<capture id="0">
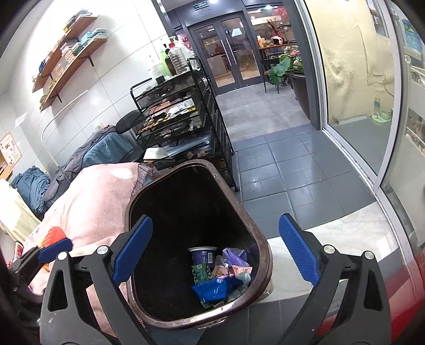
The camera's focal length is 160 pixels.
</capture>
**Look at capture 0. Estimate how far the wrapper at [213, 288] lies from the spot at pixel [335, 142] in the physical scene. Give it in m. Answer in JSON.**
{"answer_m": 1.379}

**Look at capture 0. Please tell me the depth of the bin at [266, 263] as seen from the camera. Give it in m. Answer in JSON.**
{"answer_m": 0.151}

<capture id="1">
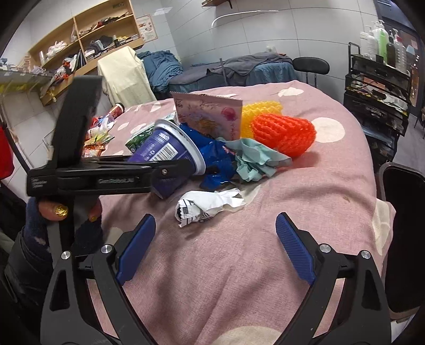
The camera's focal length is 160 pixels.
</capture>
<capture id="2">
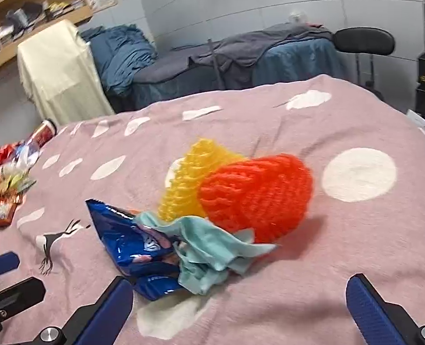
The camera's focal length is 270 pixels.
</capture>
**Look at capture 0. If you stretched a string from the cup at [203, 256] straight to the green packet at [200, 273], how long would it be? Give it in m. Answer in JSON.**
{"answer_m": 0.066}

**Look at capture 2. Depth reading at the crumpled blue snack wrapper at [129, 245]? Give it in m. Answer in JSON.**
{"answer_m": 0.205}

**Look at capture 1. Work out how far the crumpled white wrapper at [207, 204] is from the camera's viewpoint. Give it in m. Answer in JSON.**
{"answer_m": 0.142}

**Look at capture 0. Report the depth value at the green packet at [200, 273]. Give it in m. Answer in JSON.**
{"answer_m": 0.363}

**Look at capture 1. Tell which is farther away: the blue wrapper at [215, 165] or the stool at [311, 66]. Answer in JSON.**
{"answer": "stool"}

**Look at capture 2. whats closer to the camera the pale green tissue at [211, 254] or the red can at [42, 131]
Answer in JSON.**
{"answer": "pale green tissue"}

